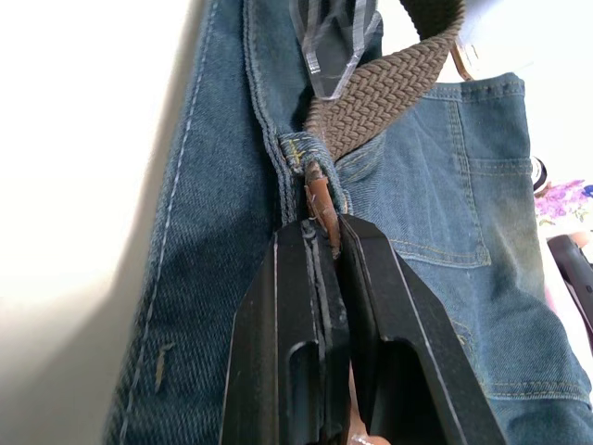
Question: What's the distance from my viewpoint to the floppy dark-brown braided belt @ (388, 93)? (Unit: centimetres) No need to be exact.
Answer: 13cm

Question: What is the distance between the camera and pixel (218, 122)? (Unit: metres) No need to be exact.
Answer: 0.11m

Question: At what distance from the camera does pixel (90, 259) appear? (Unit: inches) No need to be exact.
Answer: 3in

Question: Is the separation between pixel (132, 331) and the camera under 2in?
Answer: no

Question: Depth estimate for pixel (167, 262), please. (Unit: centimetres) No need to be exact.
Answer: 9cm

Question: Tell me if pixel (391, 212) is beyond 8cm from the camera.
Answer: yes

